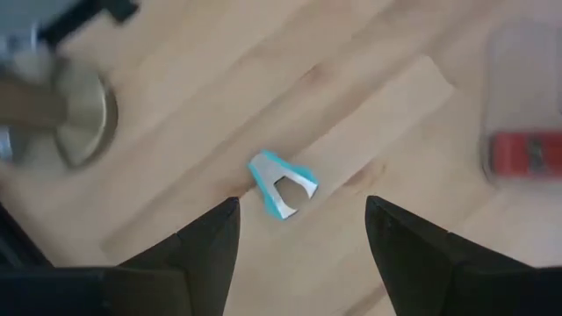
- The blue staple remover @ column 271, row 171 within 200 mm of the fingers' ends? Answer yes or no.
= yes
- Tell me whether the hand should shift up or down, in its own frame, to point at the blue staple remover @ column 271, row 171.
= down
